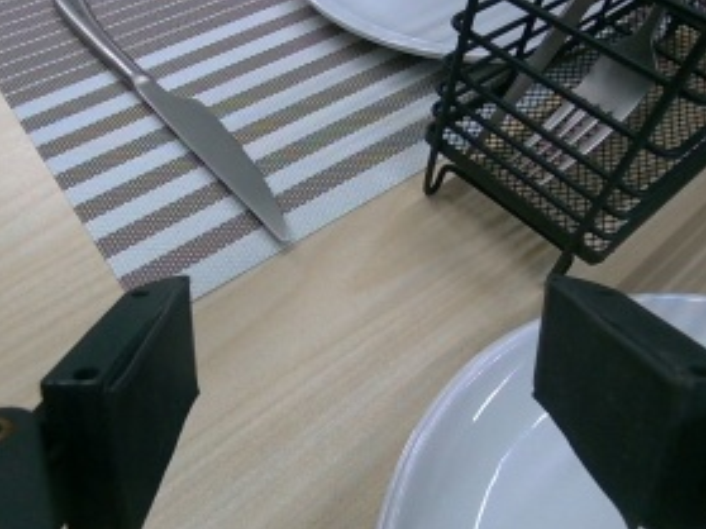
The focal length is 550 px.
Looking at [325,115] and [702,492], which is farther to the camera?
[325,115]

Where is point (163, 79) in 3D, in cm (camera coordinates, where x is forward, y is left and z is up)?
(27.6, 9.7, 9.4)

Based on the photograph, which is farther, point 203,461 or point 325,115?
point 325,115

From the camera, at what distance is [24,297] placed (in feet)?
0.65

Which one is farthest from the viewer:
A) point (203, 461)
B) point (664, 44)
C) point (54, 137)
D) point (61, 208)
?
point (664, 44)

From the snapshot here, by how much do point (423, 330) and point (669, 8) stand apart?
118mm

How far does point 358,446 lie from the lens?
174 mm

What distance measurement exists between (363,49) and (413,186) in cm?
10.1

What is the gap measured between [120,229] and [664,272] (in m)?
0.22

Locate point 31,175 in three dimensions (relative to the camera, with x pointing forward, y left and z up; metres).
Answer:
(0.235, 0.142, 0.039)

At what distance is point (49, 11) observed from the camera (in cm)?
31.1

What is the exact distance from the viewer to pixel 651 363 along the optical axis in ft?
0.24

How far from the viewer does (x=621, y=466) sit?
0.258 feet

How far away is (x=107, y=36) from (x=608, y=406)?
0.30 m

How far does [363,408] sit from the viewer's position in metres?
0.18

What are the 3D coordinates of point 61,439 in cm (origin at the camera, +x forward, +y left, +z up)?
(6.5, 3.6, -2.2)

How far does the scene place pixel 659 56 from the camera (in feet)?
0.94

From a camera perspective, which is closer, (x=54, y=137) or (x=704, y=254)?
(x=704, y=254)

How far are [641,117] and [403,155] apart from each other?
0.11 meters

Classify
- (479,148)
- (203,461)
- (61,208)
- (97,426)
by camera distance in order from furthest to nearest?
(61,208) → (479,148) → (203,461) → (97,426)

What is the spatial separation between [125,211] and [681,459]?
212 millimetres

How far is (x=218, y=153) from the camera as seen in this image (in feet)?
0.80

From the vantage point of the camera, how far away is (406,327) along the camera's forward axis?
200 millimetres
